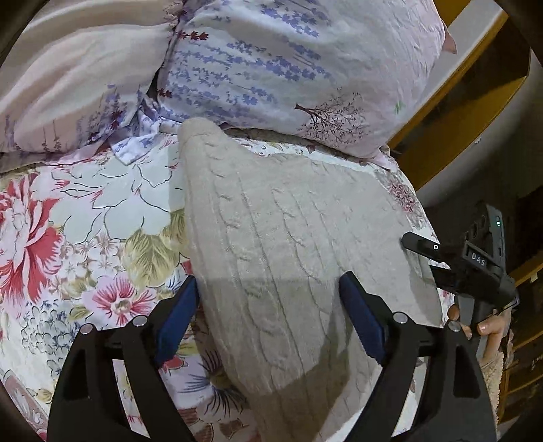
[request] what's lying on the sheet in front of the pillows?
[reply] a piece of beige fabric is lying on the sheet in front of the pillows.
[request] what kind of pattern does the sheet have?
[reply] it has a print of flowers and leaves on a white background.
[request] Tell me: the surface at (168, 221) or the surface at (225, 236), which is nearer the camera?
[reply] surface at (225, 236)
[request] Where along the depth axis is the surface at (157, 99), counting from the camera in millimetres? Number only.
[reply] 168
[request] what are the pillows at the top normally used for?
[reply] they're normally used to rest your head on.
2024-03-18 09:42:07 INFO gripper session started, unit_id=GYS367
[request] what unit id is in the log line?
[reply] it's GYS367
